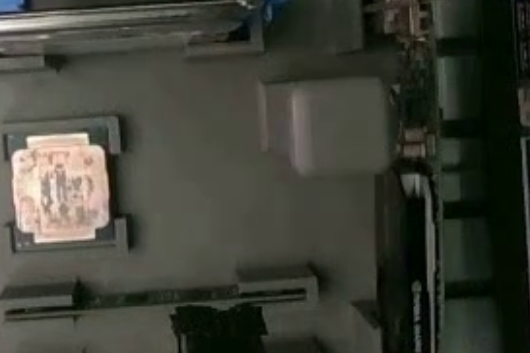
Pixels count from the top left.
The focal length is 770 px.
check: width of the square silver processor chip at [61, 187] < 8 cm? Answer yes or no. yes
